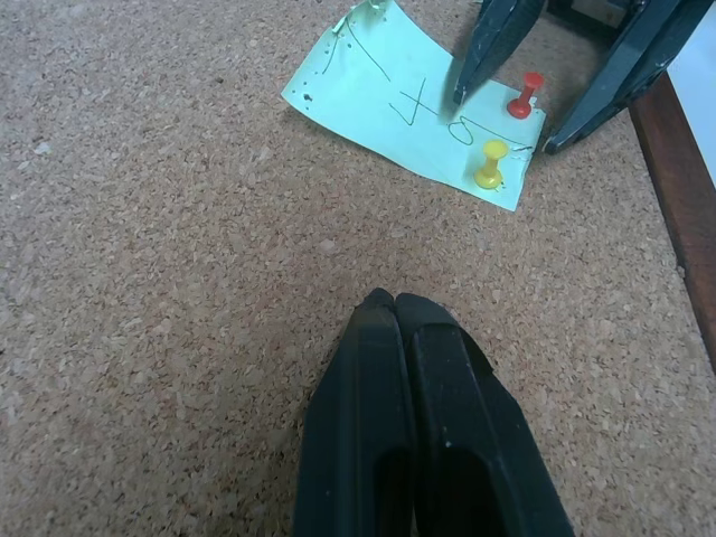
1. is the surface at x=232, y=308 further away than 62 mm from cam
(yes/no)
Yes.
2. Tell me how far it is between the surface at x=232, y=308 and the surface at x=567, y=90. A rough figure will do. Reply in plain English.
Around 135 mm, point to point.
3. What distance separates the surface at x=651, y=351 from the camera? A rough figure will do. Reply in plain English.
It's 105 mm away.
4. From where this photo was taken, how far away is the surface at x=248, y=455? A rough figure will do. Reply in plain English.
The surface at x=248, y=455 sits about 86 mm away.
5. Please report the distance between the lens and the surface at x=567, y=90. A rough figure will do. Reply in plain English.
Estimated at 152 mm.
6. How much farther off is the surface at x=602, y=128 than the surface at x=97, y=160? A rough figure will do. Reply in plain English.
Estimated 25 mm.
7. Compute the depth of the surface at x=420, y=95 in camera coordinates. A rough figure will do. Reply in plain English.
Depth: 140 mm.
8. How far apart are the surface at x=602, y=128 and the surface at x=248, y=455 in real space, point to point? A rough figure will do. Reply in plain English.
~144 mm
